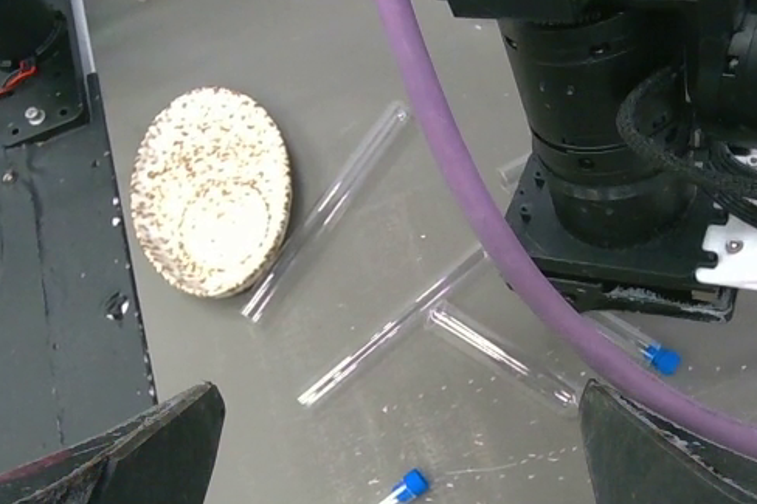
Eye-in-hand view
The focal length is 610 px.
Query: If you scanned the image starting at its left edge, which would you reach last, the blue-capped vial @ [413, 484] or the round speckled disc?
(a) the blue-capped vial (b) the round speckled disc
Result: (a)
Query: To crop this photo so the blue-capped vial stays in but the round speckled disc is cut off, which side should I trim from, right or left?
(a) left (b) right
Result: (a)
